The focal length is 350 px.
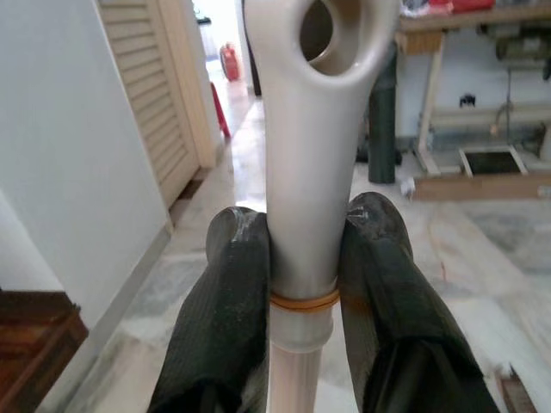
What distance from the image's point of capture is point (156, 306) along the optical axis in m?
1.143

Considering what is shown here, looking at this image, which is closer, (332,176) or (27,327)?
(332,176)

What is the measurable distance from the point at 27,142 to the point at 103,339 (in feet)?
1.903

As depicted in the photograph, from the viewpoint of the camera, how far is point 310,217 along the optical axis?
0.080 meters

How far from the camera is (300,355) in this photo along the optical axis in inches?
4.30

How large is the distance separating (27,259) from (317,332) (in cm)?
98.4

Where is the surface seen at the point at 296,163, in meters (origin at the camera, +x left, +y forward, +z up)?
(-0.004, 0.073, 0.009)

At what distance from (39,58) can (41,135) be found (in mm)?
188

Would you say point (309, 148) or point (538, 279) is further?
point (538, 279)

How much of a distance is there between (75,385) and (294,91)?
1104mm

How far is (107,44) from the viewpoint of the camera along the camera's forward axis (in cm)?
110.9

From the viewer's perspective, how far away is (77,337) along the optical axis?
919mm

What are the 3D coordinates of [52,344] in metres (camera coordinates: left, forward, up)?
(0.546, 0.841, -0.335)

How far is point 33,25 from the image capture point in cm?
84.0

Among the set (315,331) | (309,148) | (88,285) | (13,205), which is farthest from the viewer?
(88,285)

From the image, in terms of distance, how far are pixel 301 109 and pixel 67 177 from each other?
3.365ft

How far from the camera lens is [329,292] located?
94mm

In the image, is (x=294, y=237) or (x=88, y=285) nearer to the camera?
(x=294, y=237)

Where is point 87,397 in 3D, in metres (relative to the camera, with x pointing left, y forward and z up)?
(0.489, 0.893, -0.492)

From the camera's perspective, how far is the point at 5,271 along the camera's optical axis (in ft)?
2.935

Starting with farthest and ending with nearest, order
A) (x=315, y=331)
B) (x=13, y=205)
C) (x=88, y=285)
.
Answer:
1. (x=88, y=285)
2. (x=13, y=205)
3. (x=315, y=331)

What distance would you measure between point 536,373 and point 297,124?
105.4 centimetres

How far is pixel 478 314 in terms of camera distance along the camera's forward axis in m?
0.977
